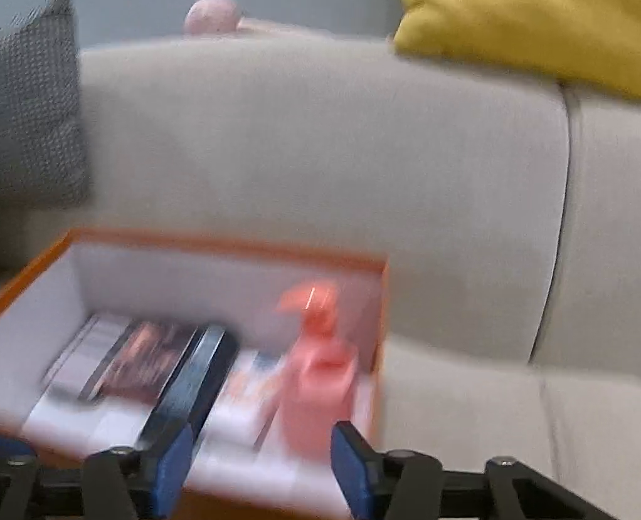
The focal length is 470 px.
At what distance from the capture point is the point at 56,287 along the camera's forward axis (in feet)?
1.298

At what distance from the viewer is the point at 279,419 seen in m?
0.345

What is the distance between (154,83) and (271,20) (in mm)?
185

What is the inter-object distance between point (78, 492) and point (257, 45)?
0.473 metres

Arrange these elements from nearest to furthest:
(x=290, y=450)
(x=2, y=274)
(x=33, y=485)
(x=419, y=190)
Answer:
(x=33, y=485)
(x=290, y=450)
(x=419, y=190)
(x=2, y=274)

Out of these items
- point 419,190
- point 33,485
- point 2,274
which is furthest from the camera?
point 2,274

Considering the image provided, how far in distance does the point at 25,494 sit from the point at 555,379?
45.8cm

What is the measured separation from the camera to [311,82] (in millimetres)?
417

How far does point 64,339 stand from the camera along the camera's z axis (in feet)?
1.331

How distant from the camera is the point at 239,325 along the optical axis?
0.414 m

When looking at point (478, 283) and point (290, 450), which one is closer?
point (290, 450)

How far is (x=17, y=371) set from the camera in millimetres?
345

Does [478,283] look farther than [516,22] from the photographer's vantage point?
Yes

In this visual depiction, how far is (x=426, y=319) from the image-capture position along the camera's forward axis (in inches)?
18.96

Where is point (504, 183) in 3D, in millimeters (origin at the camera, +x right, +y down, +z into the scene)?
(168, -73, 404)

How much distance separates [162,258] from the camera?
39.7 cm

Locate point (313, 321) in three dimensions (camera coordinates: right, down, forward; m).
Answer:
(-0.005, 0.045, 0.339)

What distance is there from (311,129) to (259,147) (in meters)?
0.055

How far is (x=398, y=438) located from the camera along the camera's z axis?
0.360 m

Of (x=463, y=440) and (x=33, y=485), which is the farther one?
(x=463, y=440)

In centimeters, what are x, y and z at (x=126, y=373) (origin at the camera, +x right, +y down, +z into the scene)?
(-16.6, 9.5, 37.0)

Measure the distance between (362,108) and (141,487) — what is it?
0.384 metres

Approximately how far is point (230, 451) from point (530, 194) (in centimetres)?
34.0
